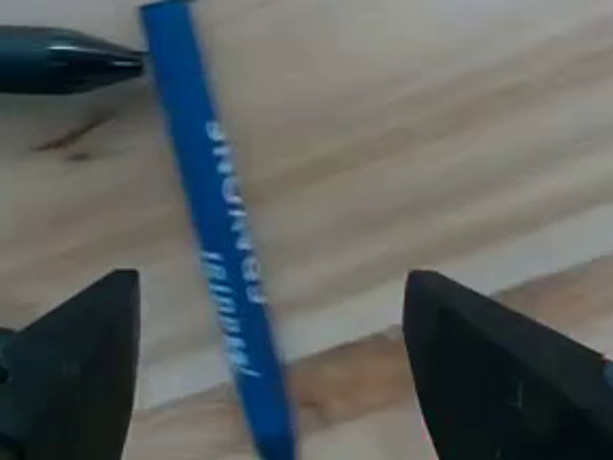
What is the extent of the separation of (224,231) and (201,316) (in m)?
0.018

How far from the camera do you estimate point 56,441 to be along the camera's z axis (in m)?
0.064

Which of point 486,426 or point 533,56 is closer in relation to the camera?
point 486,426

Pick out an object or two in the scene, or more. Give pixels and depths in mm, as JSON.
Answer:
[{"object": "blue crayon", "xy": [222, 245], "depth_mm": 112}]

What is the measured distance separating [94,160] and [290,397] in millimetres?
55

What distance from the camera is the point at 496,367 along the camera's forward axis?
8.4 cm

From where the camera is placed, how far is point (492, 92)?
113mm

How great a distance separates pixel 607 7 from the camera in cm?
11.0

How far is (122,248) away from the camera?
0.113 m

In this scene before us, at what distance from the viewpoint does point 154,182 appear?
0.110m

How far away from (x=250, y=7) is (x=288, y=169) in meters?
0.026

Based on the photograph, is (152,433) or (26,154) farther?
(152,433)

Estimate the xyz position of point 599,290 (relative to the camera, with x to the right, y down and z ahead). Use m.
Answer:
(0.050, 0.010, 0.127)

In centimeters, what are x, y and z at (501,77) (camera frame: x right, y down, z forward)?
(3.0, -2.4, 11.2)

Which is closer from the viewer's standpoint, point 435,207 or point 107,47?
point 107,47

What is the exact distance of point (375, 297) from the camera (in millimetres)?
122

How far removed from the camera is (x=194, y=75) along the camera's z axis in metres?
0.102
